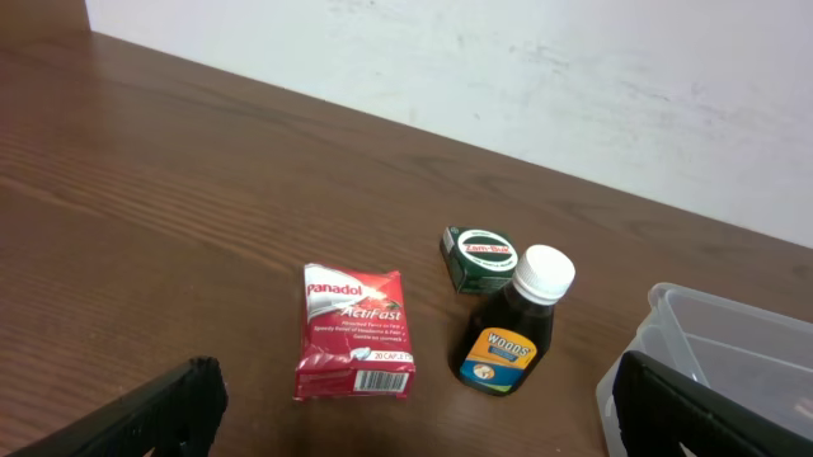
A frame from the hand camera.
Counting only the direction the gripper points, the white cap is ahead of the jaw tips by 12.0 cm.
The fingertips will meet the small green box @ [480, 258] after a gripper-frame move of 6.2 cm right, 10.7 cm down and 23.8 cm forward.
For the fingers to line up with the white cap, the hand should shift 7.5 cm right.
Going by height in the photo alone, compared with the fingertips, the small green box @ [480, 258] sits higher.
